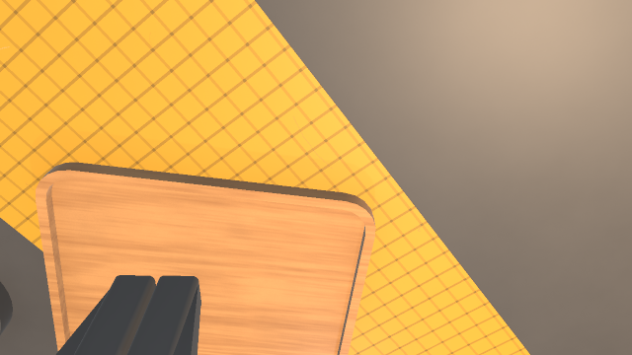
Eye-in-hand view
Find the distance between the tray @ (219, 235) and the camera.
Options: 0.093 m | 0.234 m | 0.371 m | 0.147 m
0.371 m
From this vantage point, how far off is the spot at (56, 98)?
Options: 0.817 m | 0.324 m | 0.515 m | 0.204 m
0.324 m
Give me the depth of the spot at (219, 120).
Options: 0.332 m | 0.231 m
0.332 m
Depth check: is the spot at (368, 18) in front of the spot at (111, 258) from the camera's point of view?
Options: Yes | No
Yes
